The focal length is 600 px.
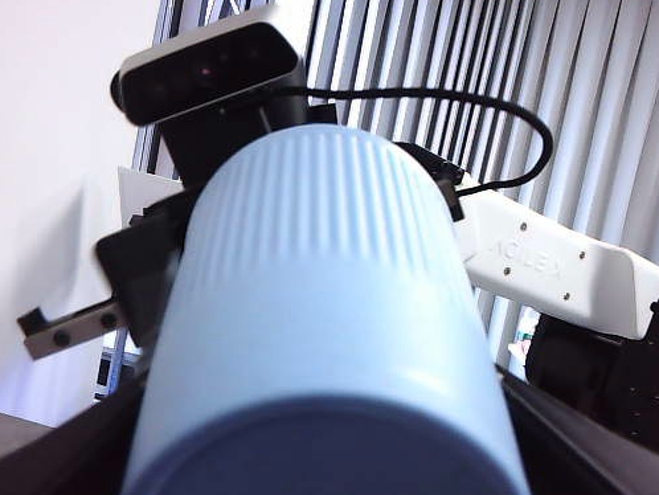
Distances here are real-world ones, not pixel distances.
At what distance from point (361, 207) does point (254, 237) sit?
0.020 metres

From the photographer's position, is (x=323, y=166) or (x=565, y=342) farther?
(x=565, y=342)

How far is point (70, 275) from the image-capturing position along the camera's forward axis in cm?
147.7

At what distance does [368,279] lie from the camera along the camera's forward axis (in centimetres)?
9.2

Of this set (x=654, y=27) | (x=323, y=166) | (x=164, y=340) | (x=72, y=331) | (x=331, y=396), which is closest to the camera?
(x=331, y=396)

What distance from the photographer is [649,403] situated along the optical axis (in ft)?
1.280

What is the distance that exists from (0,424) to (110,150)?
77.2cm

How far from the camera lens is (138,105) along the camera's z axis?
0.222 m

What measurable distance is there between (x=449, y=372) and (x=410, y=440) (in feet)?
0.040

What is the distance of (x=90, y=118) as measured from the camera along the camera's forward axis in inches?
56.61

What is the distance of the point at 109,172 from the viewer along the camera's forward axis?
1567 millimetres

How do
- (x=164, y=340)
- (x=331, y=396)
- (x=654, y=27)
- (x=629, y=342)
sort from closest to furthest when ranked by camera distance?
(x=331, y=396) → (x=164, y=340) → (x=629, y=342) → (x=654, y=27)

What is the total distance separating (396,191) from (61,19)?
4.444 feet

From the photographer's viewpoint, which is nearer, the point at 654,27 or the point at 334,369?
the point at 334,369

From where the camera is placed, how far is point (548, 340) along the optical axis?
1.354 ft

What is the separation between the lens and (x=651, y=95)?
348.4 centimetres

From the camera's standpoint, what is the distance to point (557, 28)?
354.9 centimetres

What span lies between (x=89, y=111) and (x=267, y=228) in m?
1.469

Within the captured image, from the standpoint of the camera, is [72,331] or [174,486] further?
[72,331]

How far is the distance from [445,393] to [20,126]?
1.302 meters

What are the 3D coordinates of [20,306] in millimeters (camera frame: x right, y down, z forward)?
(-669, 128, 1298)

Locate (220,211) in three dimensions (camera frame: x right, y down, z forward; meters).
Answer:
(-0.021, -0.007, 0.116)

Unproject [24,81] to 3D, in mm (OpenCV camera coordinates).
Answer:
(-593, -323, 1176)
